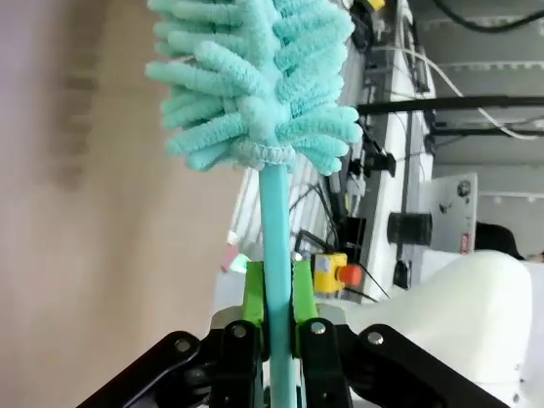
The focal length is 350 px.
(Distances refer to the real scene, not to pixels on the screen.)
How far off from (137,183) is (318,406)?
0.184m

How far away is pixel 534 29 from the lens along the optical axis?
7.909 ft

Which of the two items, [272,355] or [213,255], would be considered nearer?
[272,355]

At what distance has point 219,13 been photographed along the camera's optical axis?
0.326 feet

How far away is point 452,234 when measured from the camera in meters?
0.955

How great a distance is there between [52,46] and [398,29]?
1023 millimetres

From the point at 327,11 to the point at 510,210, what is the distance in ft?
8.834

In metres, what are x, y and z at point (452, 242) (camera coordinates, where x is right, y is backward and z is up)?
(0.528, -0.944, -0.115)

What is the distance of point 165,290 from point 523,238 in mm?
2607

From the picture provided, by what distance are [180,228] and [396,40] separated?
955 mm

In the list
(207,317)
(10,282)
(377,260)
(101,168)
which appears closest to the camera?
(10,282)

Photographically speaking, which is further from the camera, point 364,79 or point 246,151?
point 364,79

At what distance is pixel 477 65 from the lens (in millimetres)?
2645

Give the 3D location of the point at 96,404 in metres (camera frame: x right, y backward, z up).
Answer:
(-0.045, -0.073, -0.051)

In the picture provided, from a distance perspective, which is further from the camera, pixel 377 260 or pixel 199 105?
pixel 377 260

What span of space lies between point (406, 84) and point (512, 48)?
8.628 ft

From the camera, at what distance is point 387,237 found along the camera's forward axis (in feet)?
2.657

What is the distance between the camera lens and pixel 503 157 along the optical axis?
2320mm

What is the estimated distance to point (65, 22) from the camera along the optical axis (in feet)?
0.534

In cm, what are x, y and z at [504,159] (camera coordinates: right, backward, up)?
(178.6, -231.0, 33.7)

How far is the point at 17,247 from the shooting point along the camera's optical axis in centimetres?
15.2

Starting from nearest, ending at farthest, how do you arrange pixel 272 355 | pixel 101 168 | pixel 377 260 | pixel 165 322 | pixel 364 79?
pixel 272 355, pixel 101 168, pixel 165 322, pixel 377 260, pixel 364 79

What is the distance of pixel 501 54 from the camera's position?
100.25 inches
